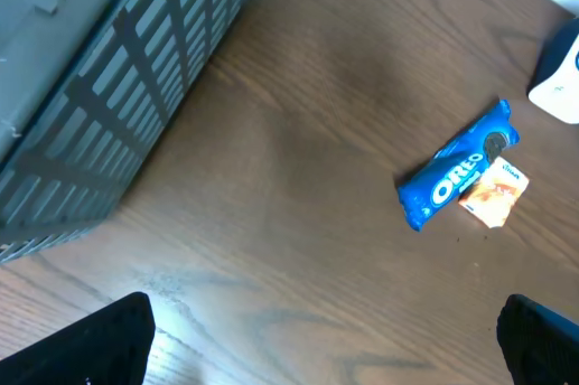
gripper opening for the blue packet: 2.2 in
